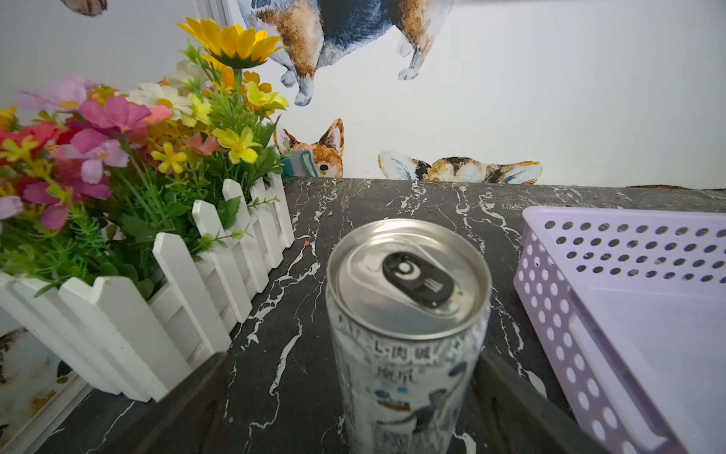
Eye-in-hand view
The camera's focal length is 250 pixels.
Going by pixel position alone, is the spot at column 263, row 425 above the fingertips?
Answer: No.
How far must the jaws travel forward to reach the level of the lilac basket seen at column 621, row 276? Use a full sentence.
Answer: To be level with the lilac basket seen at column 621, row 276, the gripper must still advance 5.2 in.
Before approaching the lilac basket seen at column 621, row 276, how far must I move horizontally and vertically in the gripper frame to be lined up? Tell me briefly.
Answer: Go 10.0 in to the right and 2.6 in down.
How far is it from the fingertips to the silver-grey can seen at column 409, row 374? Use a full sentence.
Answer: Right now, the silver-grey can seen at column 409, row 374 is 1.3 in from the gripper tips.
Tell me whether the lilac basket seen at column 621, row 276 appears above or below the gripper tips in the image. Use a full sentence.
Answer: The lilac basket seen at column 621, row 276 appears above the gripper tips in the image.
